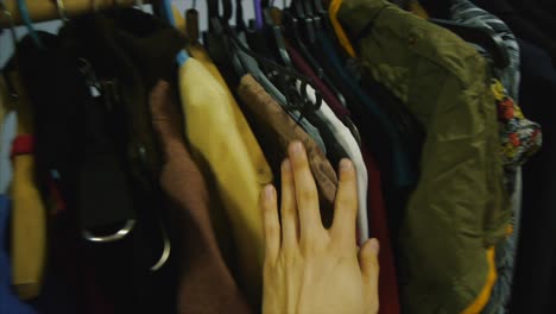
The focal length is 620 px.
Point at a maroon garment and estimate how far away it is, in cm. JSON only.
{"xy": [316, 82], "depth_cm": 91.6}
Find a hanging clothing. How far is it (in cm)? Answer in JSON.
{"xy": [227, 163], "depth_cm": 80.4}
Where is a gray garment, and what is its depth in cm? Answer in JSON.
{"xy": [277, 93], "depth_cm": 88.6}
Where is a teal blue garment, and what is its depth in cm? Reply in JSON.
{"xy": [377, 112], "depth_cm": 93.7}
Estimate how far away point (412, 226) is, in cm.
92.6
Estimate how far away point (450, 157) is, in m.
0.86
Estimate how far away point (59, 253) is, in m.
0.82
